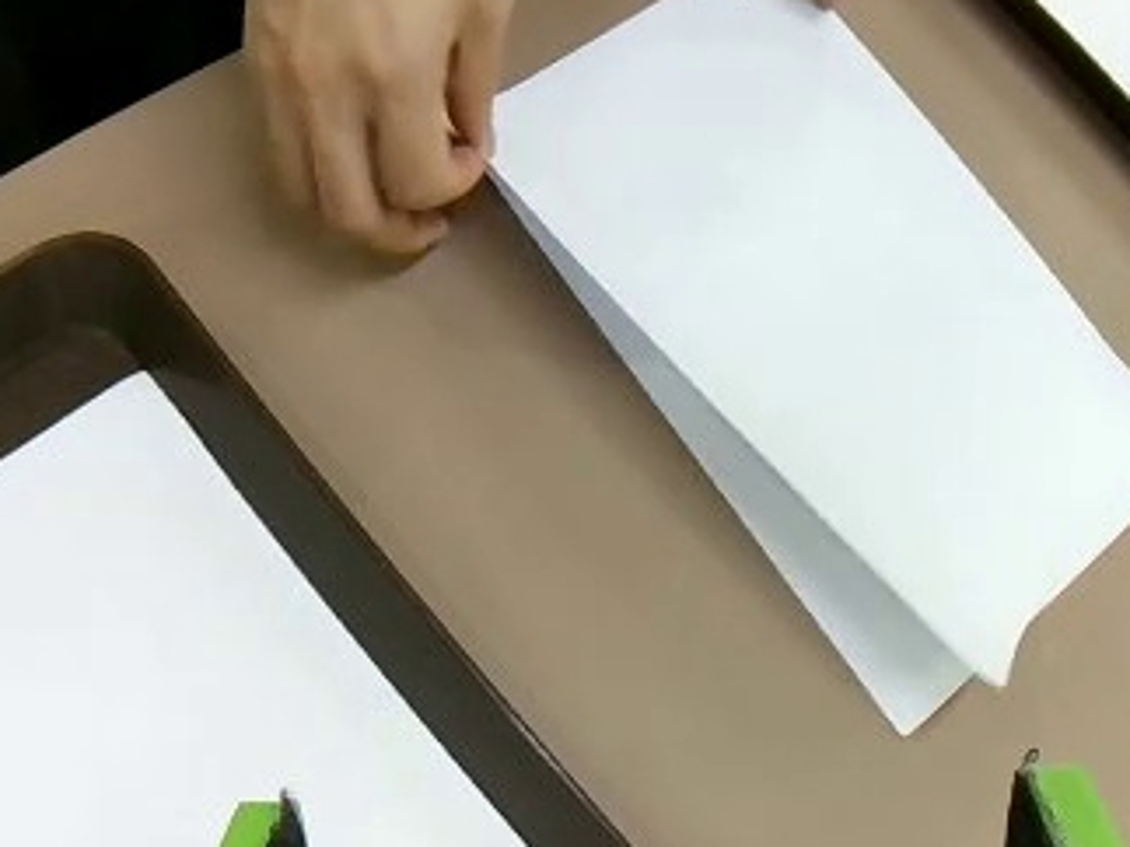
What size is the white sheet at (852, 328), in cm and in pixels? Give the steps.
Actual span ~ 30.3 cm
Edges: (627, 23), (1051, 597)
Span in pixels = sqrt((1051 - 627)**2 + (597 - 23)**2) = 714 px
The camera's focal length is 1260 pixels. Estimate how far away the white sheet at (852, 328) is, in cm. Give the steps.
Distance = focal length * actual span / span in pixels = 1260 * 30.3 / 714 = 53.5 cm
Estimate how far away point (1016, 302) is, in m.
0.54
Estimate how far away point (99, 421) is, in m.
0.40
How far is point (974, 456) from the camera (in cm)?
49.7
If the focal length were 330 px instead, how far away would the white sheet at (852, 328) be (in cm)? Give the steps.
Distance = focal length * actual span / span in pixels = 330 * 30.3 / 714 = 14.0 cm
